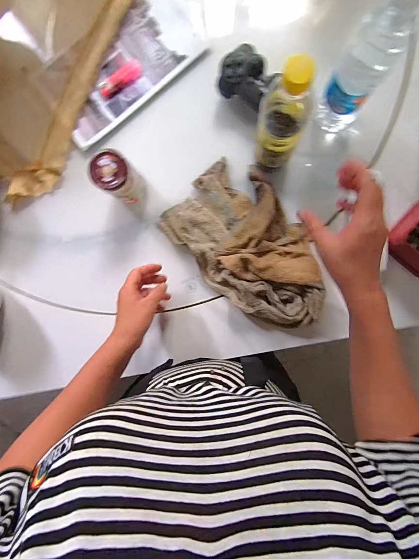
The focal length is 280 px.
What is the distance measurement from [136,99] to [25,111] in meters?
0.20

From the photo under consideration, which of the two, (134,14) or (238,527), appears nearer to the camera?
(238,527)

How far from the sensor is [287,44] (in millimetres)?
475

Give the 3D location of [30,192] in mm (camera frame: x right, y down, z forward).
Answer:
(-332, -161, 513)

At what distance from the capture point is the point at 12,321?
0.53m

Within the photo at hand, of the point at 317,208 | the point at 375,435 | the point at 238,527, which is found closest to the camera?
the point at 238,527

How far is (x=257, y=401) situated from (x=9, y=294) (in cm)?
49.6

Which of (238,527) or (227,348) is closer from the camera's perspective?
(238,527)

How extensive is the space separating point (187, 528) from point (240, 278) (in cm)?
33.5

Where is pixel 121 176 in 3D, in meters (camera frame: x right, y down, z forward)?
(-0.128, -0.150, 0.404)

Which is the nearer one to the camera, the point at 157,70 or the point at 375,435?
the point at 375,435

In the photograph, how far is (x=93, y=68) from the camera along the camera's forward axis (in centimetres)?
49.1

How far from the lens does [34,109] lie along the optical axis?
1.612 ft

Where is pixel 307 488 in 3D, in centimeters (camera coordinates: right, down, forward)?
(6.6, 14.0, 18.4)

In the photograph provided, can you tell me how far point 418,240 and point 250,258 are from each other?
0.27m

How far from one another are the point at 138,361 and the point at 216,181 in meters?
0.34

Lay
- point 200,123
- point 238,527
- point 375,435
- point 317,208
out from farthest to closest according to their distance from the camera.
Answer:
point 200,123 → point 317,208 → point 375,435 → point 238,527

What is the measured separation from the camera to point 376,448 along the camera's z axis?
0.28 metres

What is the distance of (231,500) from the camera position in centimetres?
17.1

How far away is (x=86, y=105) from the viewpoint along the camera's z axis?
1.630ft

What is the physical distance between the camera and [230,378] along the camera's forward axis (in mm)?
354

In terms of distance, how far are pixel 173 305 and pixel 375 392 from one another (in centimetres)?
32.8

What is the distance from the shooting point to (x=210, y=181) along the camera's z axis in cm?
46.8
